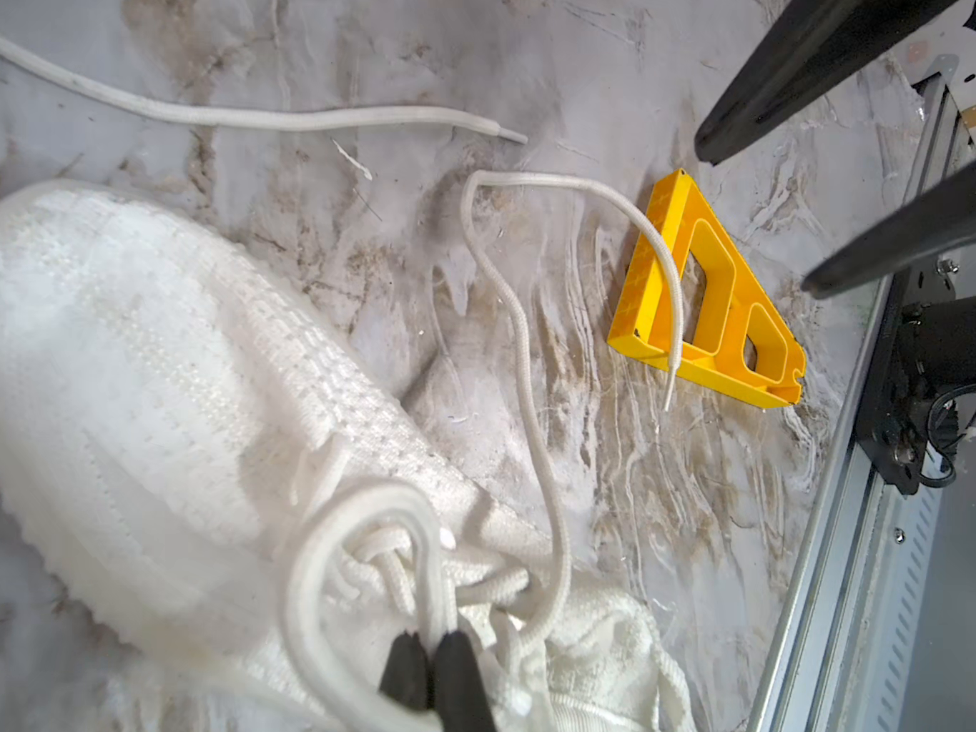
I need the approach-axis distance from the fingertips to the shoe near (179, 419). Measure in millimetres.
34 mm.

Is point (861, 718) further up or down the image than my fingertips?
Down.

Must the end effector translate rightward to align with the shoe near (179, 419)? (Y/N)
N.

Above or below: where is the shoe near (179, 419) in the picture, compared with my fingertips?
Above.

